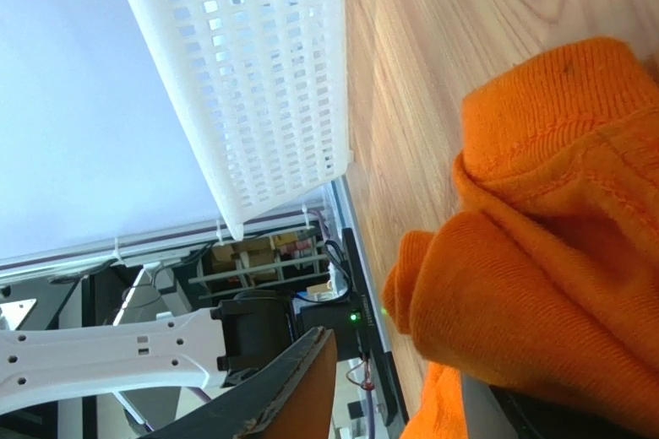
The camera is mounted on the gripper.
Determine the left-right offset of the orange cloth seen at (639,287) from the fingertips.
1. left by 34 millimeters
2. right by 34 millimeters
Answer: 2
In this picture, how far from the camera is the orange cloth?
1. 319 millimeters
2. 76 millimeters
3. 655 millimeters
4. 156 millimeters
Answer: 2
